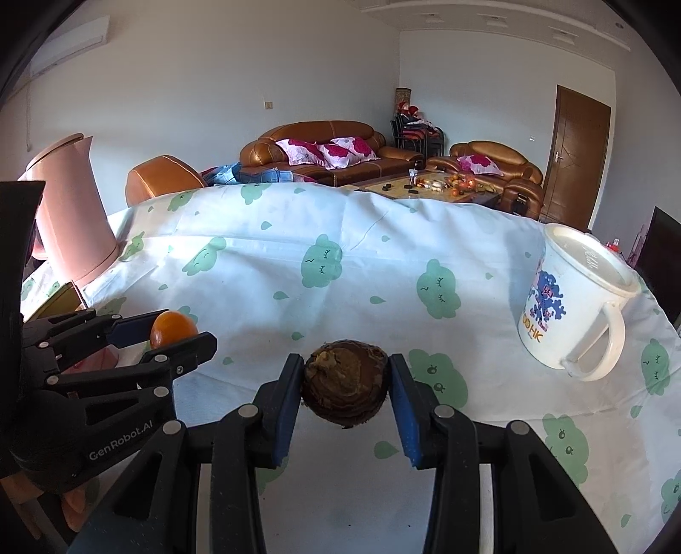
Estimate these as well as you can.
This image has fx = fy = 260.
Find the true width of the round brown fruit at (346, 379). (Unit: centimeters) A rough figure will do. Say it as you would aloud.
Four centimetres.

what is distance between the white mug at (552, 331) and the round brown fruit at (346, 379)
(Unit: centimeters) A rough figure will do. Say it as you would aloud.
Seventeen centimetres.

